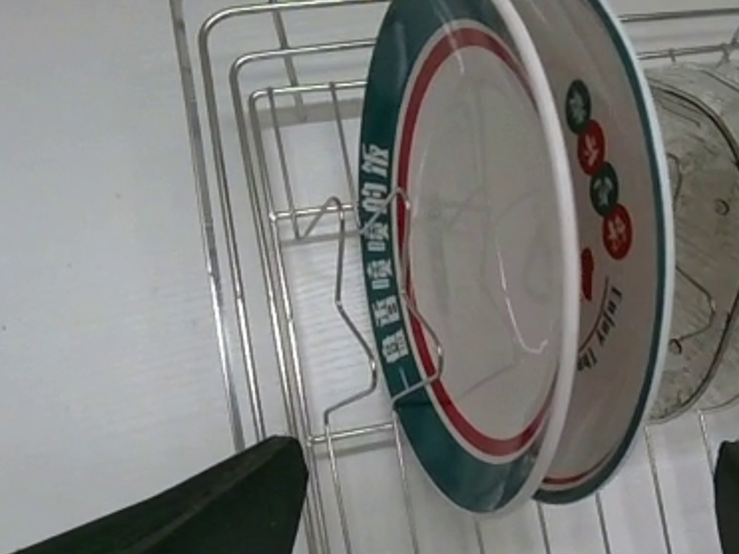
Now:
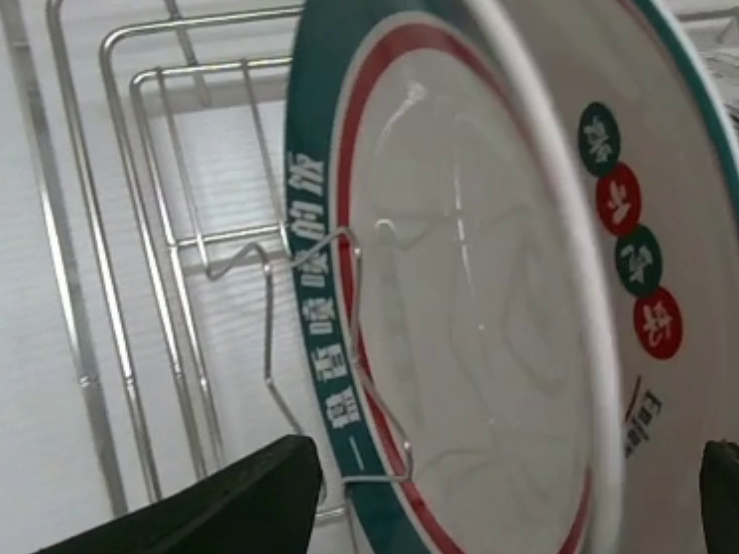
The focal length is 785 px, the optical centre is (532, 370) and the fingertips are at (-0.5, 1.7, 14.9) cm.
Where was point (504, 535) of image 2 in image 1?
[498, 412]
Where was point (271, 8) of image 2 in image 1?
[353, 41]
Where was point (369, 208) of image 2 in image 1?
[422, 180]
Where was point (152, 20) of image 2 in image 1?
[267, 49]
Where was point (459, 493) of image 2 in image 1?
[473, 392]
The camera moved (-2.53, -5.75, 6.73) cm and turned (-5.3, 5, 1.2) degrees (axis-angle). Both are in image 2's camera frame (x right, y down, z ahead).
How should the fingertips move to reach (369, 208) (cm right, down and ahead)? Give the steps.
Same point in image 1: (422, 180)
Lens distortion: small
Corrected for the turn = (422, 180) rotated by (5.3, -5, -1.2) degrees = (342, 100)
Shift in y = 100 − 208 = -108 px
Pixels from centre = 100 − 370 = -270 px
Depth = (focal length × move down − pixels from centre × move ahead) ÷ shift = (785 × (-5.75) − (-270) × 6.73) ÷ (-108) = (-4513.75 − (-1817.1)) ÷ (-108) = -2696.65 ÷ (-108) = 25.0 cm
Right of the camera = (x − centre x) × depth ÷ focal length = (369 − 532) × 25.0 ÷ 785 = -5.2 cm
Down from the camera = (y − centre y) × depth ÷ focal length = (208 − 370) × 25.0 ÷ 785 = -5.2 cm
From the fingertips = (right, down, depth) − fingertips = (-5.2, -5.2, 25.0) − (-0.5, 1.7, 14.9) = (-4.7, -6.9, 10.1) cm
Between the fingers? no
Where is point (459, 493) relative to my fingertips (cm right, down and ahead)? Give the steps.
Same point in image 1: (473, 392)
Lens distortion: small
Corrected for the turn = (473, 392) rotated by (5.3, -5, -1.2) degrees = (403, 321)
Shift in y = 321 − 493 = -172 px
Pixels from centre = 321 − 370 = -49 px
Depth = (focal length × move down − pixels from centre × move ahead) ÷ shift = (785 × (-5.75) − (-49) × 6.73) ÷ (-172) = (-4513.75 − (-329.77)) ÷ (-172) = -4183.98 ÷ (-172) = 24.3 cm
Right of the camera = (x − centre x) × depth ÷ focal length = (459 − 532) × 24.3 ÷ 785 = -2.3 cm
Down from the camera = (y − centre y) × depth ÷ focal length = (493 − 370) × 24.3 ÷ 785 = 3.8 cm
From the fingertips = (right, down, depth) − fingertips = (-2.3, 3.8, 24.3) − (-0.5, 1.7, 14.9) = (-1.8, 2.1, 9.4) cm
Between the fingers? no
